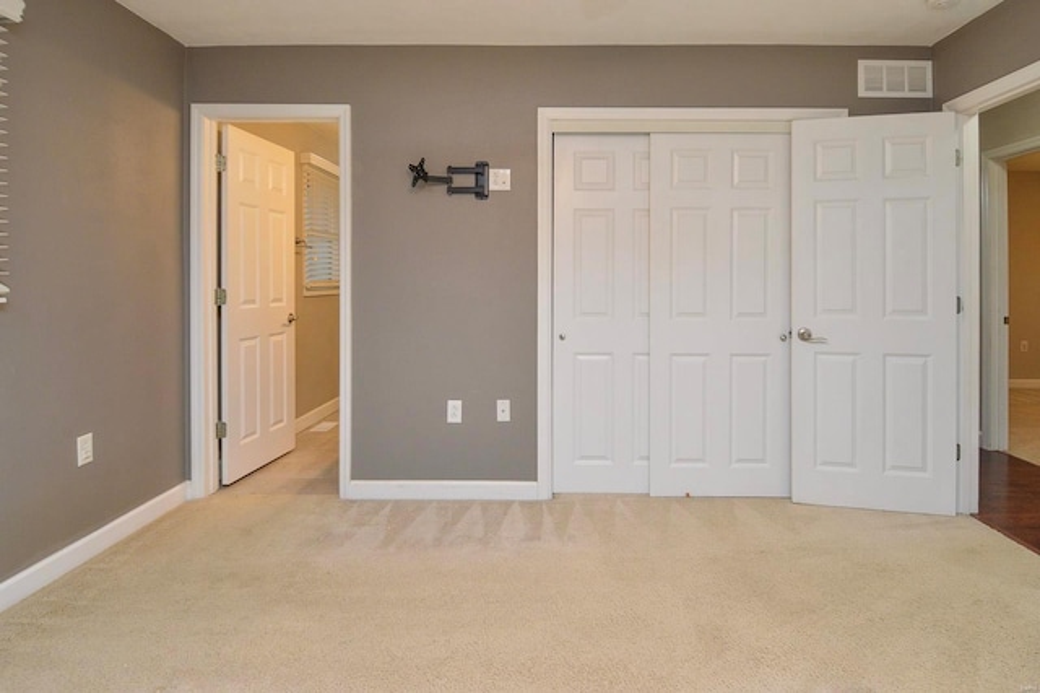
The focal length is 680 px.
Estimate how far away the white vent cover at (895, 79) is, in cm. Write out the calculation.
Edges: (857, 79), (932, 80)
Actual size ≈ 39.3 cm
Size in pixels = √((932 − 857)² + (80 − 79)²) = 75 px
Distance = focal length × actual size ÷ size in pixels = 680 × 39.3 ÷ 75 = 356.3 cm
